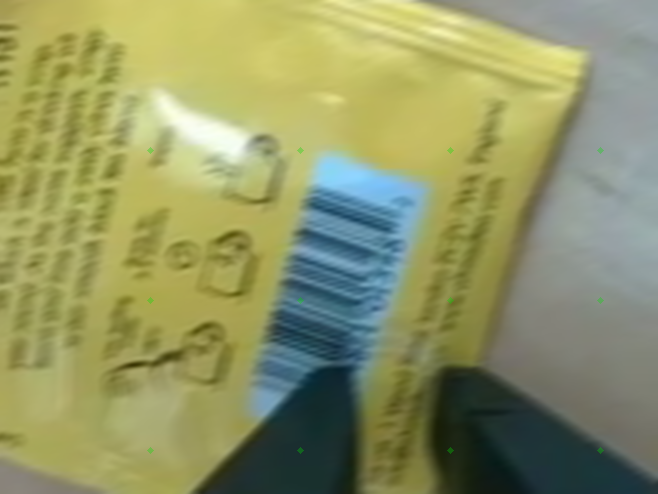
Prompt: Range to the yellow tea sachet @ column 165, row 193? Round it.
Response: 4 inches, roughly.

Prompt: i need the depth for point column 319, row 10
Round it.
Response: Somewhere near 4 inches.

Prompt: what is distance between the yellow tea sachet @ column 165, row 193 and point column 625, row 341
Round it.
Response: About 2 inches apart.

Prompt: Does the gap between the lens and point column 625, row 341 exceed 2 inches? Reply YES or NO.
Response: YES

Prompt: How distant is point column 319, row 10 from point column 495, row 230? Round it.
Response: Straight line: 1 inch.

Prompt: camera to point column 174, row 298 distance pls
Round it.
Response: Roughly 4 inches.

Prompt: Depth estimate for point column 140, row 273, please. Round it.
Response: Roughly 4 inches from the viewpoint.

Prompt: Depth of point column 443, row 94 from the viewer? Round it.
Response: Somewhere near 4 inches.

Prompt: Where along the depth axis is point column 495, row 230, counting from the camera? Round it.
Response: 4 inches.

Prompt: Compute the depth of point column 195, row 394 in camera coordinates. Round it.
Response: Its depth is about 4 inches.

